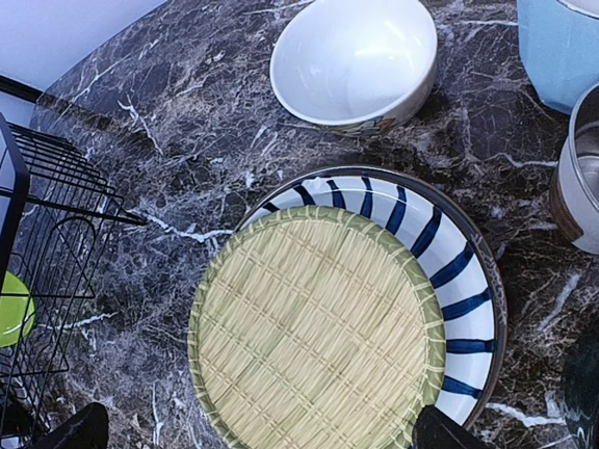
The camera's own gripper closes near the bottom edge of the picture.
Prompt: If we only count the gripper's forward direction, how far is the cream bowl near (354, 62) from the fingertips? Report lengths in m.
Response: 0.22 m

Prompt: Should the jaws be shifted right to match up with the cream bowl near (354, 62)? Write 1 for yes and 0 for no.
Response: 1

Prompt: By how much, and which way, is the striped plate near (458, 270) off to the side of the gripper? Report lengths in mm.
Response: 112 mm to the right

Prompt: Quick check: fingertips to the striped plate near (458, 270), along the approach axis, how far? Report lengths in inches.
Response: 4 in

